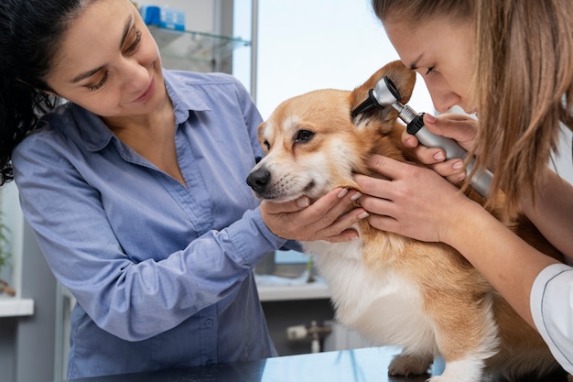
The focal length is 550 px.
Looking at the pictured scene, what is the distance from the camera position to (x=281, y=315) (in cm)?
248

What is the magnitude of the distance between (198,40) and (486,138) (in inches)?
71.6

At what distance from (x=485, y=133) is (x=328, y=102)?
0.50 m

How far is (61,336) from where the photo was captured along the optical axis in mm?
2047

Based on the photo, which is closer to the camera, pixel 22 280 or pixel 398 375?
pixel 398 375

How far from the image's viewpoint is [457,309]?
0.92m

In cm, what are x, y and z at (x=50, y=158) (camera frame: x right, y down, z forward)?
(-46, -6, 107)

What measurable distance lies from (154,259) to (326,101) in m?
0.48

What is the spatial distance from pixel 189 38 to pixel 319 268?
149 cm

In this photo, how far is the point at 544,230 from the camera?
0.96 m

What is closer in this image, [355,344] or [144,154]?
[144,154]

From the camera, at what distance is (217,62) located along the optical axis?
2.38 metres

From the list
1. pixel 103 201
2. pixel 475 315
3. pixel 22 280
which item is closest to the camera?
pixel 475 315

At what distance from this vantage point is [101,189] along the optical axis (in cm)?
108

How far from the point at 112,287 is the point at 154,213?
180mm

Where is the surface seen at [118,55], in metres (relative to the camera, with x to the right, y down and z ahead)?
(-0.30, -0.25, 1.00)

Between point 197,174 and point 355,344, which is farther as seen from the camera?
point 355,344

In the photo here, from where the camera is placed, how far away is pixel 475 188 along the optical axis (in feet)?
3.07

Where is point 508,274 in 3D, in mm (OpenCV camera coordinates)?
(314, 118, 779)

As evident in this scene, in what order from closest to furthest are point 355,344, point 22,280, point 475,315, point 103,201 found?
point 475,315
point 103,201
point 22,280
point 355,344

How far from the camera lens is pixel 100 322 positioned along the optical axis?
102 centimetres

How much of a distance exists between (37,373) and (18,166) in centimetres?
131

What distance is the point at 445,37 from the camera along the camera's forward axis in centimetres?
79
